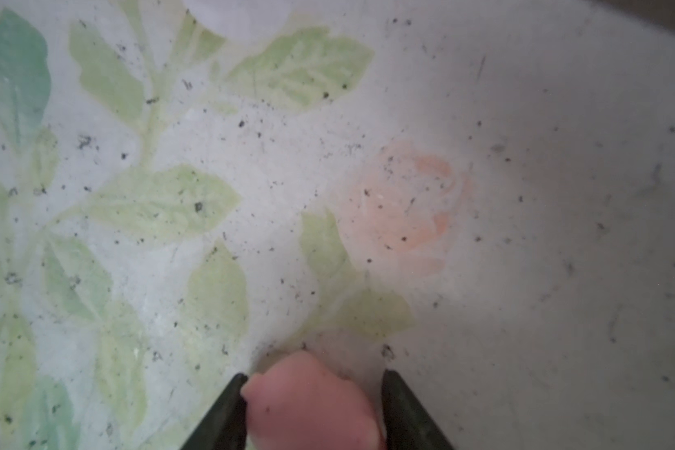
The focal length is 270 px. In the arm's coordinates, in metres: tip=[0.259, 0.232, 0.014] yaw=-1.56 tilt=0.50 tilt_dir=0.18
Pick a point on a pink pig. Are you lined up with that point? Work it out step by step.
Pink pig: at (313, 413)
Going straight down, the gripper lands at: (312, 387)
Error right in the image ≈ 0.002 m
Error up in the image ≈ 0.001 m
Image right, in the arm's axes = (cos(yaw), sin(yaw)) = (cos(-1.56), sin(-1.56)) = (0.011, -1.000)
Image up, in the arm's axes = (-sin(yaw), cos(yaw)) = (1.000, 0.011)
Move = error right × image right + error up × image up = 0.002 × (0.011, -1.000) + 0.001 × (1.000, 0.011) = (0.001, -0.002) m
New position = tip + move = (0.259, 0.232) + (0.001, -0.002) = (0.260, 0.230) m
Length of the move = √(0.001² + (-0.002)²) = 0.002 m
Lined up (within 0.02 m)? 0.002 < 0.02, so yes
